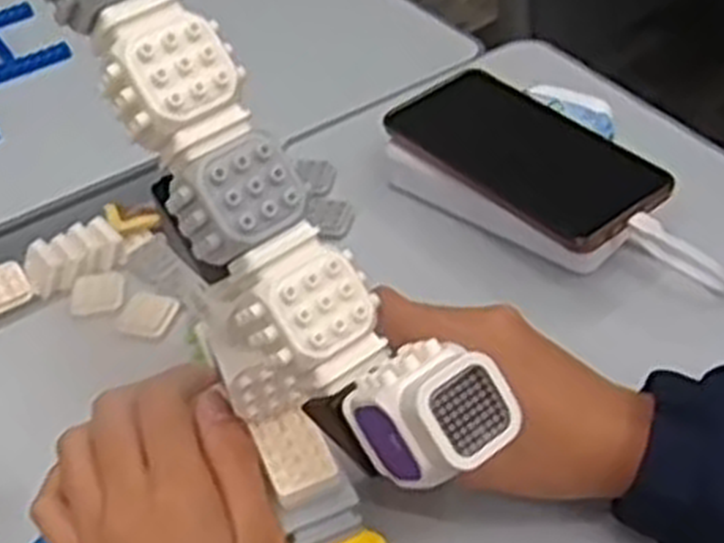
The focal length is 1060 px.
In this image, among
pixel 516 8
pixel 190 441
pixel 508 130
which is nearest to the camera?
pixel 190 441

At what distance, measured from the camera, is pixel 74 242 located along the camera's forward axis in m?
0.61

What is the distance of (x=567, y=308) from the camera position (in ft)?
1.80

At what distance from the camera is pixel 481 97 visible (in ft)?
2.04

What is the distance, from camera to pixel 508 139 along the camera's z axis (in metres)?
0.59

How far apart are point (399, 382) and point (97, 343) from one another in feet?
1.03

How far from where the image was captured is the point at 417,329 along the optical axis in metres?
0.42

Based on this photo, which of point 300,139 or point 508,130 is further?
point 300,139

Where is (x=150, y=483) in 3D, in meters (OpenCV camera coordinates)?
(-0.072, 0.073, 0.365)

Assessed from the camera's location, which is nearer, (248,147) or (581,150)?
(248,147)

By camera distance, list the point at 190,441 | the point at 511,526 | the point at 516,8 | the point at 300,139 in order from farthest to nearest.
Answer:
1. the point at 516,8
2. the point at 300,139
3. the point at 511,526
4. the point at 190,441

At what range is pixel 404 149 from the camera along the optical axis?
24.07 inches

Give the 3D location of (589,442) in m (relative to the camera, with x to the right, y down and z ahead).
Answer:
(0.090, 0.068, 0.412)

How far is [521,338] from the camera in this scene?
421 millimetres

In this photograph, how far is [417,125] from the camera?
24.04 inches

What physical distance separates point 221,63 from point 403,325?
0.462ft

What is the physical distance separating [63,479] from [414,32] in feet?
1.59

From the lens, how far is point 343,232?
0.61m

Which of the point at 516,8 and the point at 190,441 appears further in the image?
the point at 516,8

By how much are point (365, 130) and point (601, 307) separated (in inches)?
7.74

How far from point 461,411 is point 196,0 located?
0.68 m

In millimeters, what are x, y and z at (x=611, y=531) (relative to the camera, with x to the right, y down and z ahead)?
(104, 108, 433)

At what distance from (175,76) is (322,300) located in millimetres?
78
